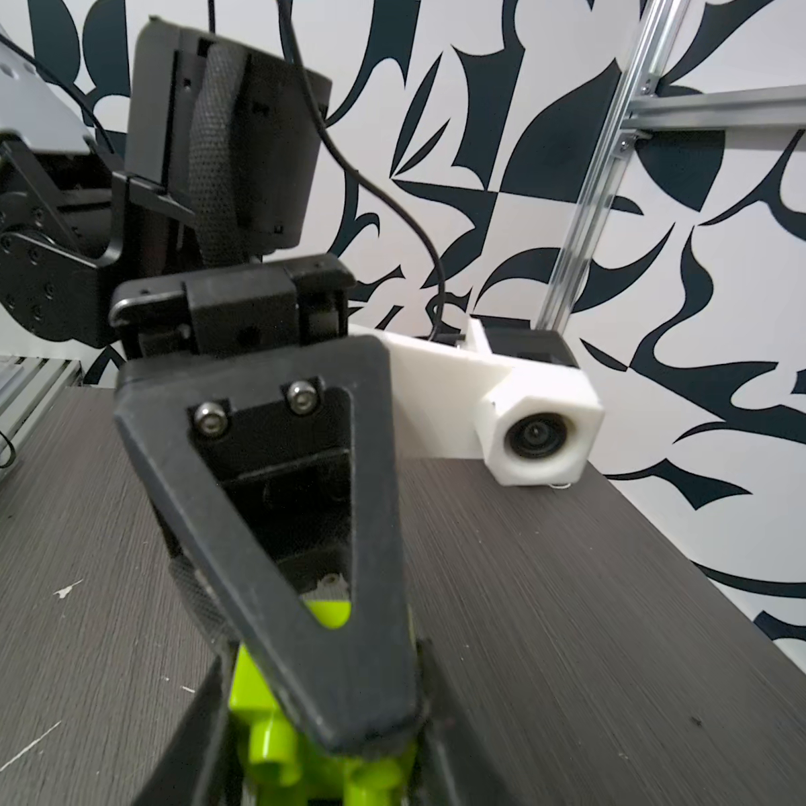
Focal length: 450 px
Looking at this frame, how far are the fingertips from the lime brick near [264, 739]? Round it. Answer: 3 centimetres
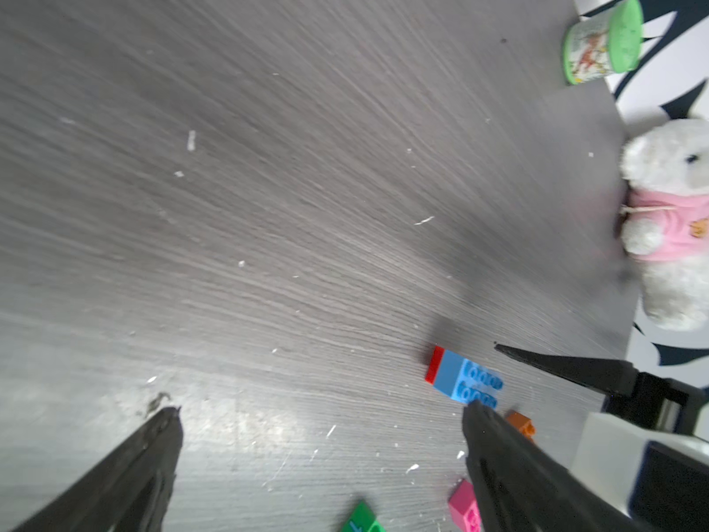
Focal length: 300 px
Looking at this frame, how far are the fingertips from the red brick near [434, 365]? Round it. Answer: 20 centimetres
